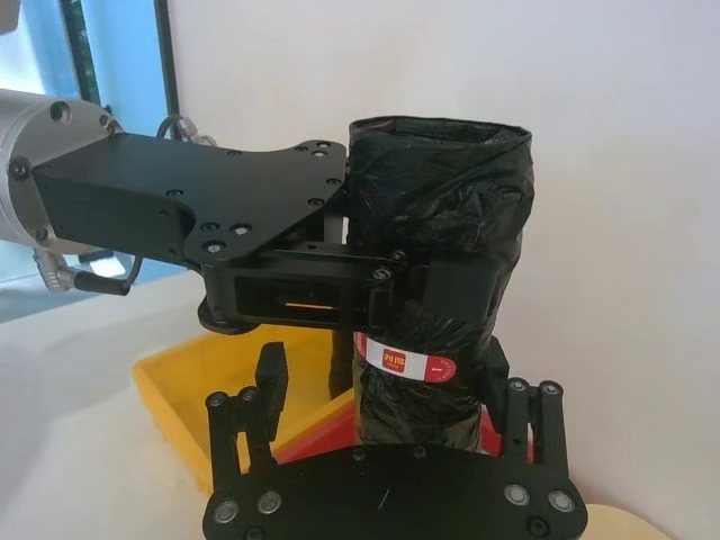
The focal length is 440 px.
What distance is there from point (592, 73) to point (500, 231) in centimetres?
23.1

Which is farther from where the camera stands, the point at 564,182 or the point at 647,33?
the point at 564,182

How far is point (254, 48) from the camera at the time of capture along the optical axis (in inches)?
23.49

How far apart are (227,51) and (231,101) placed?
0.07m

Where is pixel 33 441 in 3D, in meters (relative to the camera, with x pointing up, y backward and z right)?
(-0.172, -0.437, -0.329)

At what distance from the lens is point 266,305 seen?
4.51 inches

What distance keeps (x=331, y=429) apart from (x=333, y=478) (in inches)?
11.78

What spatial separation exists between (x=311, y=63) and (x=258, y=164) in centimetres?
41.6

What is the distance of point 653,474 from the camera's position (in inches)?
12.61

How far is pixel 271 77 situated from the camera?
584 millimetres

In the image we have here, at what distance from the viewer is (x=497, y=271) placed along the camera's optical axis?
0.12m

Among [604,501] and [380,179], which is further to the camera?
[604,501]

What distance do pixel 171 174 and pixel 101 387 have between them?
1.519 feet

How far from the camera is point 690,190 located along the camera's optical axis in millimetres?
255

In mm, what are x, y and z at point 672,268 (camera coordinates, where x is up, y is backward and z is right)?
(1, -274, 194)

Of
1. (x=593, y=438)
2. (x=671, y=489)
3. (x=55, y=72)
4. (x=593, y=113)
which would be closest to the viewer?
(x=593, y=113)

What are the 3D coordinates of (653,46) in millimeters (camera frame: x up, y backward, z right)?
(128, -251, 167)

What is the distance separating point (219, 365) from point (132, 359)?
0.415 ft

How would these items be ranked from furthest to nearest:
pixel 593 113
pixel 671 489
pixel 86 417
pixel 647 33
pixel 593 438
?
1. pixel 86 417
2. pixel 593 438
3. pixel 671 489
4. pixel 593 113
5. pixel 647 33

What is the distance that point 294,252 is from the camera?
0.373ft

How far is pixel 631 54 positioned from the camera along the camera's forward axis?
0.26 meters

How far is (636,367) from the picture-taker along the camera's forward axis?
31.0 centimetres

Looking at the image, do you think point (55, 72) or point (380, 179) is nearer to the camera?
point (380, 179)
